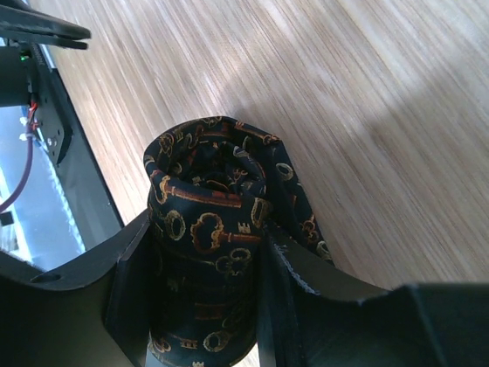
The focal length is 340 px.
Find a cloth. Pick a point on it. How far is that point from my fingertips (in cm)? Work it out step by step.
Where the fingertips would meet: pixel (204, 218), depth ≈ 14.9 cm
Cloth: pixel (225, 183), depth ≈ 13.6 cm
Forward = object depth - fingertip depth = 13.6 - 14.9 = -1.3 cm
Right of the fingertips ≈ 0.9 cm
Down from the fingertips ≈ -1.5 cm
Total distance = √(forward² + right² + down²) = √((-1.3)² + 0.9² + (-1.5)²) = 2.2 cm
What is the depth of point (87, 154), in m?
0.31
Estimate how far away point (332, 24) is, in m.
0.12
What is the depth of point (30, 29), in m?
0.10
